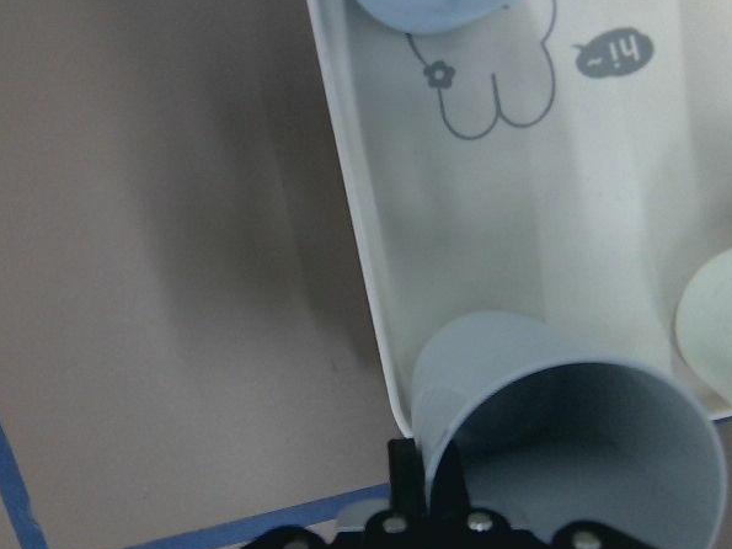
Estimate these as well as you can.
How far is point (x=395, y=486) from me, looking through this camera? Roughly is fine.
About 13 centimetres

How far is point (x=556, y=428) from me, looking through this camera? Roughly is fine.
About 21 centimetres

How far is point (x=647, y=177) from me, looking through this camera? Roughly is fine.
About 21 centimetres

